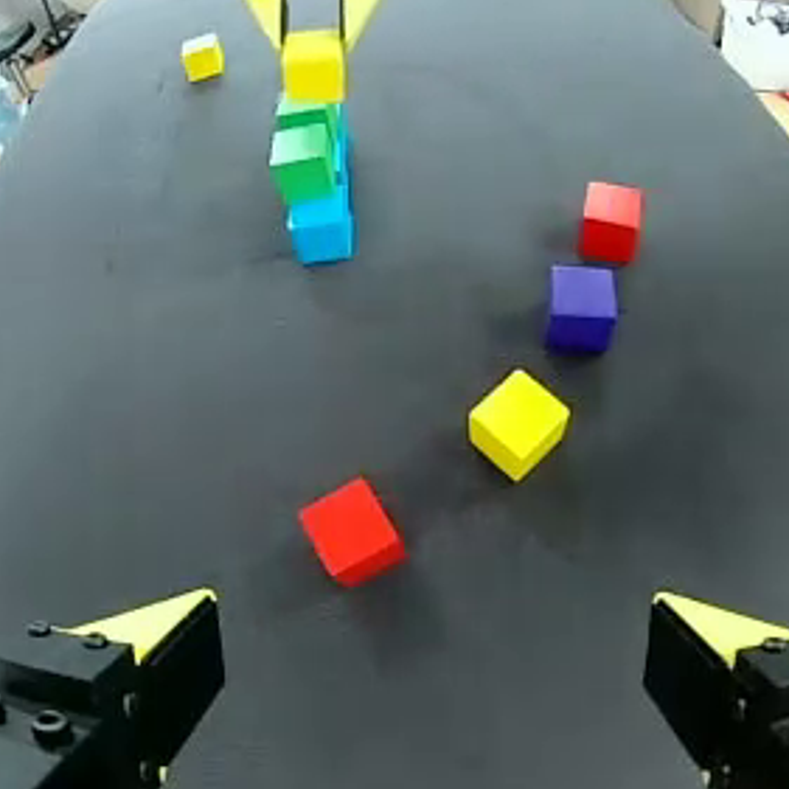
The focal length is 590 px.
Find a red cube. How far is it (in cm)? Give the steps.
Pixel: (357, 543)
Opposite edges: (317, 554), (386, 515)
Size in pixels = sqrt((386 - 317)^2 + (554 - 515)^2) = 79 px
True size ≈ 3.1 cm
Distance = focal length * true size / size in pixels = 590 * 3.1 / 79 = 23.2 cm
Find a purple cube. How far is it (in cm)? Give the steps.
Pixel: (582, 290)
Opposite edges: (579, 353), (585, 269)
Size in pixels = sqrt((585 - 579)^2 + (353 - 269)^2) = 84 px
True size ≈ 4.0 cm
Distance = focal length * true size / size in pixels = 590 * 4.0 / 84 = 28.1 cm
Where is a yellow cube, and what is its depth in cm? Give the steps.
Pixel: (512, 428)
Opposite edges: (488, 393), (546, 450)
Size in pixels = sqrt((546 - 488)^2 + (450 - 393)^2) = 81 px
True size ≈ 3.4 cm
Distance = focal length * true size / size in pixels = 590 * 3.4 / 81 = 24.8 cm
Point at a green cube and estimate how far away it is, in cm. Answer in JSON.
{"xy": [301, 164], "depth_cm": 28.6}
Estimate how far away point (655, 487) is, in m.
0.251
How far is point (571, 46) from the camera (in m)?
0.428
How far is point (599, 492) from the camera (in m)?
0.253
